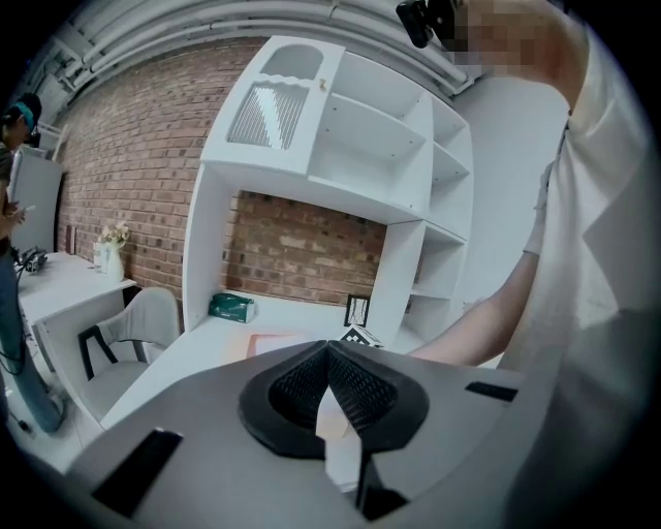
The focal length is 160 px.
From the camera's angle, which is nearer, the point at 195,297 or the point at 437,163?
the point at 195,297

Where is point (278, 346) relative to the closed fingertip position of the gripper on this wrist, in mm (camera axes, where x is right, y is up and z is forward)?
(-165, -206, 339)

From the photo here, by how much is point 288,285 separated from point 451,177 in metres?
0.98

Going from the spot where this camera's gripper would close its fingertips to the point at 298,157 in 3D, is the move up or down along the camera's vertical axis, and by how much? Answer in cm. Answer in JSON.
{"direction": "up", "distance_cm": 32.9}

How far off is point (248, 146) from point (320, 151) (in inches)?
14.77

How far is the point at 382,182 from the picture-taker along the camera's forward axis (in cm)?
66.7

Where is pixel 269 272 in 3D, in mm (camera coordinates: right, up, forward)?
(-274, -34, 699)

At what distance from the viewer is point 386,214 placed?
0.53 metres

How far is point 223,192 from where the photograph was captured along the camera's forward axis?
1.521 feet

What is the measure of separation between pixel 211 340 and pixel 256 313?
24.6 cm

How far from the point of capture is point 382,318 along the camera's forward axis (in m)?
0.62

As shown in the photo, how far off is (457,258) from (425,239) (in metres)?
0.18

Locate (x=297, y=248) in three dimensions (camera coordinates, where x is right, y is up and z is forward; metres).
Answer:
(-0.138, 0.076, 0.709)

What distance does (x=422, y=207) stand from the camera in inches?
18.64

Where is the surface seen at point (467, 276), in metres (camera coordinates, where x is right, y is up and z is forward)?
(0.597, -0.049, 0.535)

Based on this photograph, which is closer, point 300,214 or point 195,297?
point 195,297

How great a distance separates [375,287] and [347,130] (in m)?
0.69

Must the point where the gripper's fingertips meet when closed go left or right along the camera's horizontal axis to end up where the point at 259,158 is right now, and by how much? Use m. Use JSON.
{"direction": "left", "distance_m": 0.180}

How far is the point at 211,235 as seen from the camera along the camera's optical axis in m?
0.45

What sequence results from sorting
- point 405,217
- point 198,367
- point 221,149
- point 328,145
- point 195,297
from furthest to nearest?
point 328,145 → point 405,217 → point 195,297 → point 221,149 → point 198,367

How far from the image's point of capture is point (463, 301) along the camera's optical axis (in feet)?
1.75

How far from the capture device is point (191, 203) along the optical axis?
0.33 meters

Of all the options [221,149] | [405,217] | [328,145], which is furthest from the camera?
[328,145]

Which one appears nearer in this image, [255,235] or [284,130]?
[284,130]

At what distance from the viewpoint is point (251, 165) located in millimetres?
335

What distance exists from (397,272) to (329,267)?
31.4 cm

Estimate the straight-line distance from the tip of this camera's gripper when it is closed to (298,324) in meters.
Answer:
0.59
